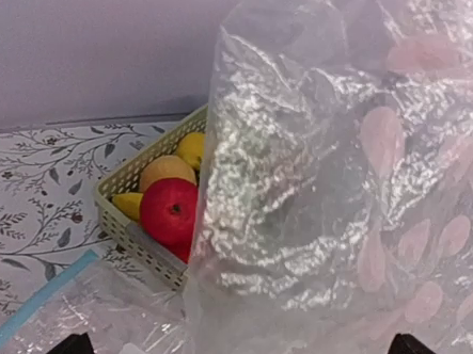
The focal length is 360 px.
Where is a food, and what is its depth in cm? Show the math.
Position in the image: (164, 167)
Endpoints: (140, 176), (192, 167)
Apparent size = sqrt((192 - 140)**2 + (176 - 167)**2) = 53 px
Real size ~ 6.9 cm
Distance from the camera = focal length * real size / apparent size = 360 * 6.9 / 53 = 46.9 cm
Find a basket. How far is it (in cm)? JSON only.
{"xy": [125, 231], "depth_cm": 41.5}
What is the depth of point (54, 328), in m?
0.29
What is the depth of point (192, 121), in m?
0.54
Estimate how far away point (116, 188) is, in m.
0.45
